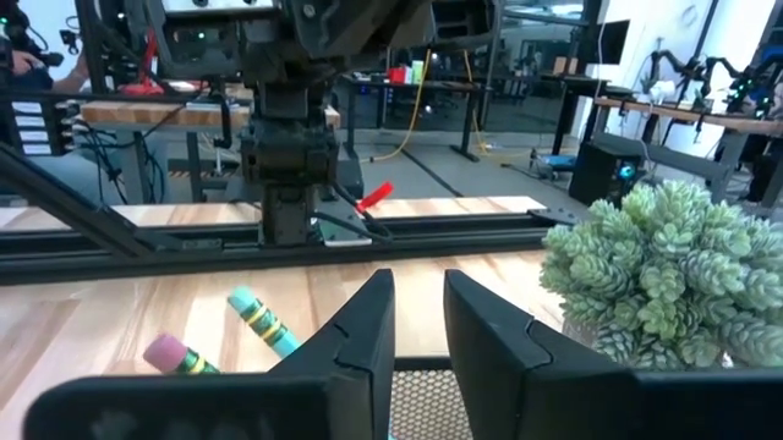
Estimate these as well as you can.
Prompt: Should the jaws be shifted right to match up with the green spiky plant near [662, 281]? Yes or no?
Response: Yes

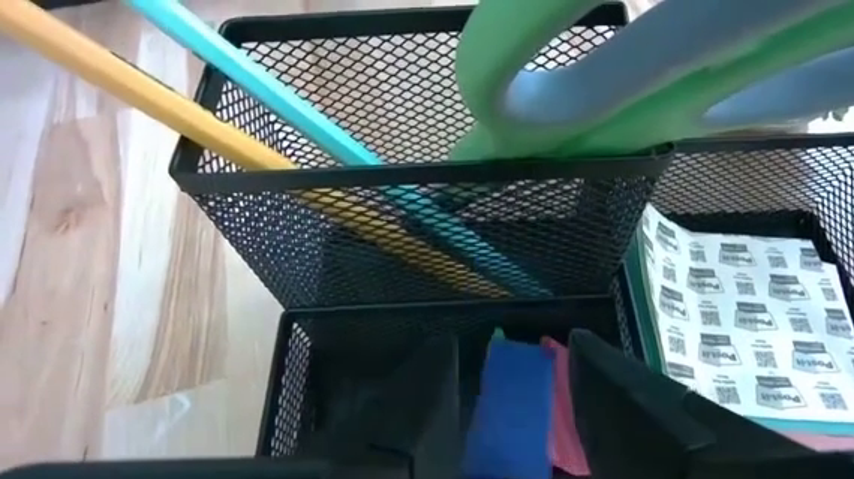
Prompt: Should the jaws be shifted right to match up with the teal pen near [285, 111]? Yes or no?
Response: No

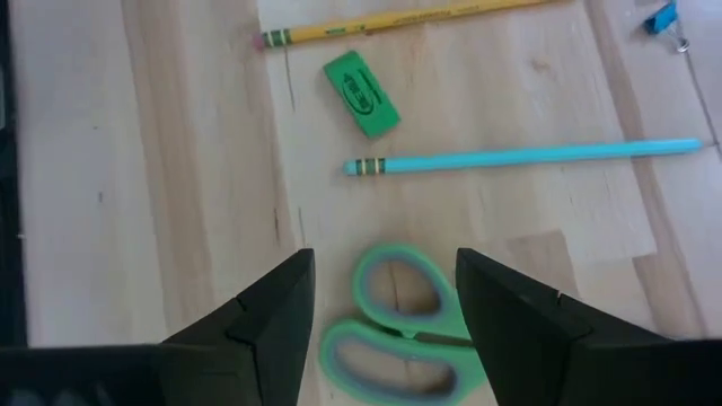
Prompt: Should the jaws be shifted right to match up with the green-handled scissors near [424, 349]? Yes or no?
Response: Yes

